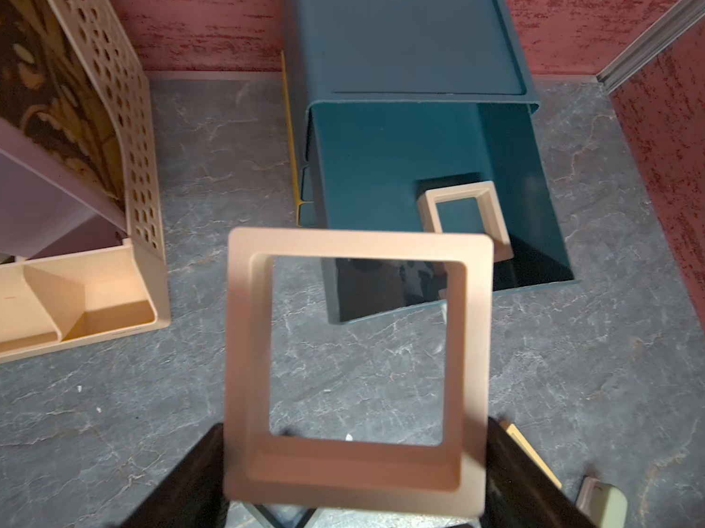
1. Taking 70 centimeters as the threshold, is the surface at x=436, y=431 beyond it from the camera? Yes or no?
no
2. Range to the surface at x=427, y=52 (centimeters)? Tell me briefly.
I'd estimate 24.2 centimeters.
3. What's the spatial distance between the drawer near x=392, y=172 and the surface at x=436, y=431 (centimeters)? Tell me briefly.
The distance is about 29.8 centimeters.
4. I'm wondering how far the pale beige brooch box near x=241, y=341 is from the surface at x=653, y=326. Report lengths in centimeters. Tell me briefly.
Straight line: 65.5 centimeters.
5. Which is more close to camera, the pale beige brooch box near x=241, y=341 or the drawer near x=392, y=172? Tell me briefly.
The pale beige brooch box, by the look of it.
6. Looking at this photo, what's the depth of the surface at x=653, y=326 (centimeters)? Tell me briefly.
Maybe 49.8 centimeters.
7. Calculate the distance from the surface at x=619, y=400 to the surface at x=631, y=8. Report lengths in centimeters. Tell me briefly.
I'd say 58.9 centimeters.
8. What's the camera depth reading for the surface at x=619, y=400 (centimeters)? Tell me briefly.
45.5 centimeters, roughly.
